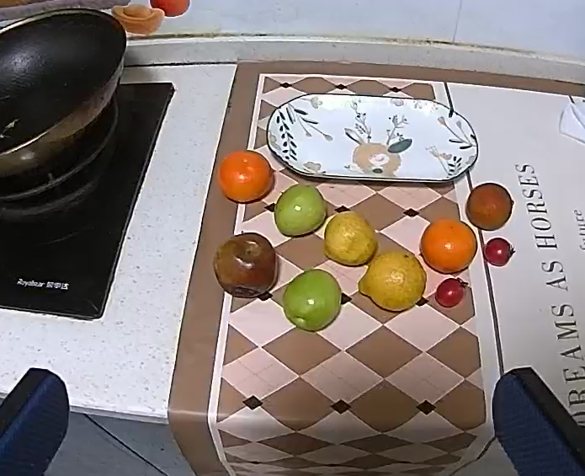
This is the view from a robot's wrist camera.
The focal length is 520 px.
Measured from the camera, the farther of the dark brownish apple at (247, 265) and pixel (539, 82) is pixel (539, 82).
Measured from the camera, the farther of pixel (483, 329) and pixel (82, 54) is pixel (82, 54).
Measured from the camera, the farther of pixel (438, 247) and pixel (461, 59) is pixel (461, 59).
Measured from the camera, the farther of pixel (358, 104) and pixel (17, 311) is pixel (358, 104).
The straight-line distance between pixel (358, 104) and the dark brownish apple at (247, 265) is 32.0 cm.
